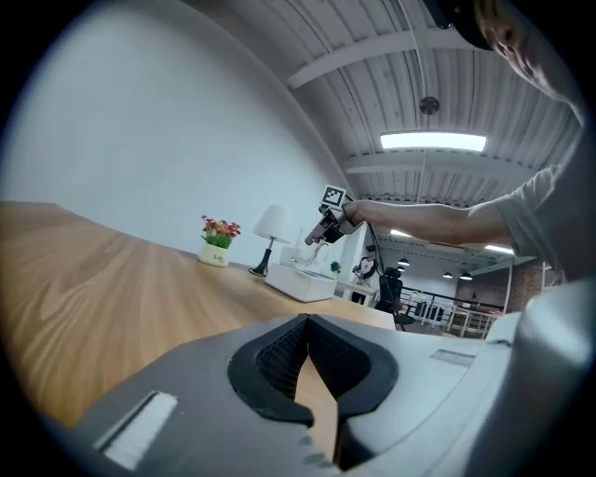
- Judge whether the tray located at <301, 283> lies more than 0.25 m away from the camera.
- Yep
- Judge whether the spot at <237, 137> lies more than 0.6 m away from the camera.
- Yep
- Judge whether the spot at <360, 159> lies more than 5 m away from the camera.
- Nope
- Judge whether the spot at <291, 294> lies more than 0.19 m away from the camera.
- Yep
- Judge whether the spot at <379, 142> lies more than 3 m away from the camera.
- Nope
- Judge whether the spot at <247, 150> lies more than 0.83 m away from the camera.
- Yep
